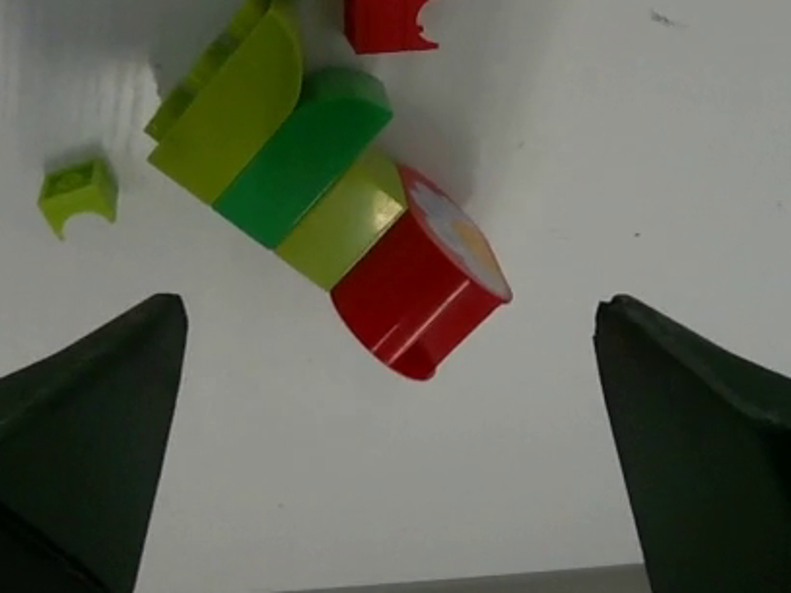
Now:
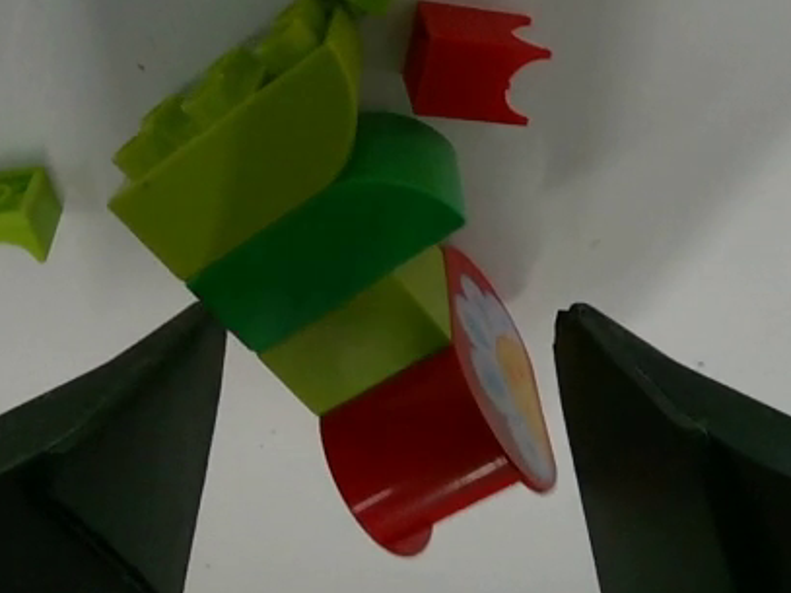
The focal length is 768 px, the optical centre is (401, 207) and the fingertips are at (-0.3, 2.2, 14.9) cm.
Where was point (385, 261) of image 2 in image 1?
[344, 159]
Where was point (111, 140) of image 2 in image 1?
[143, 119]
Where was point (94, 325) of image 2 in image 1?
[157, 266]
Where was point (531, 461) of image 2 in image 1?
[489, 284]
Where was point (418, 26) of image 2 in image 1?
out of view
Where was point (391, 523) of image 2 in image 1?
[402, 353]
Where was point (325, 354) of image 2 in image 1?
[321, 240]
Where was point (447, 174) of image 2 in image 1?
[373, 84]
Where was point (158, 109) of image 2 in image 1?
[171, 88]
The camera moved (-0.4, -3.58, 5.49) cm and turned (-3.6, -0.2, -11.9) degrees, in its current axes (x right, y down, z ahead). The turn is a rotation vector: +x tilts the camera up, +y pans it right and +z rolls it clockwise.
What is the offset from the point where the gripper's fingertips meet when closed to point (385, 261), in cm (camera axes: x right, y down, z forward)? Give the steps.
Match in image 1: (344, 159)
Lens distortion: small
With the camera's turn undone = (344, 159) rotated by (3.6, 0.2, 11.9) degrees = (363, 100)
Shift in y = 100 - 261 = -161 px
Pixels from centre = 100 - 207 = -107 px
Depth = (focal length * move down - pixels from centre * move ahead) / shift = (768 * (-3.58) - (-107) * 5.49) / (-161) = (-2749.44 - (-587.43)) / (-161) = -2162.01 / (-161) = 13.4 cm
Right of the camera = (x - centre x) * depth / focal length = (385 - 401) * 13.4 / 768 = -0.3 cm
Down from the camera = (y - centre y) * depth / focal length = (261 - 207) * 13.4 / 768 = 0.9 cm
From the fingertips = (right, down, depth) - fingertips = (-0.3, 0.9, 13.4) - (-0.3, 2.2, 14.9) = (0.0, -1.3, -1.5) cm
Would closing now pinch that exact spot? no
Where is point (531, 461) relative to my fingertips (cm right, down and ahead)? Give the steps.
Match in image 1: (489, 284)
Lens distortion: small
With the camera's turn undone = (489, 284) rotated by (3.6, 0.2, 11.9) degrees = (479, 253)
Shift in y = 253 - 461 = -208 px
Pixels from centre = 253 - 207 = 46 px
Depth = (focal length * move down - pixels from centre * move ahead) / shift = (768 * (-3.58) - 46 * 5.49) / (-208) = (-2749.44 - 252.54) / (-208) = -3001.98 / (-208) = 14.4 cm
Right of the camera = (x - centre x) * depth / focal length = (531 - 401) * 14.4 / 768 = 2.4 cm
Down from the camera = (y - centre y) * depth / focal length = (461 - 207) * 14.4 / 768 = 4.8 cm
From the fingertips = (right, down, depth) - fingertips = (2.4, 4.8, 14.4) - (-0.3, 2.2, 14.9) = (2.7, 2.6, -0.5) cm
Would closing now pinch that exact spot? maybe
